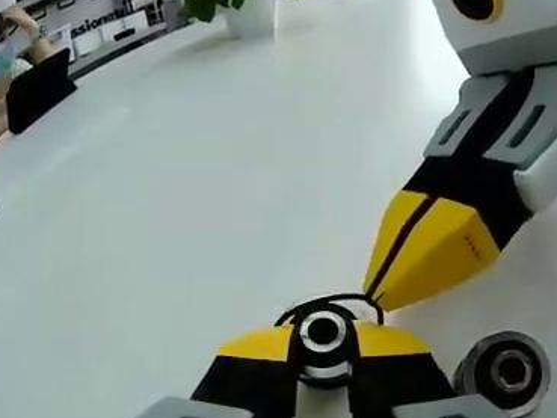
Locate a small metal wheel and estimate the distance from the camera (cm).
323,331, 13.0 cm
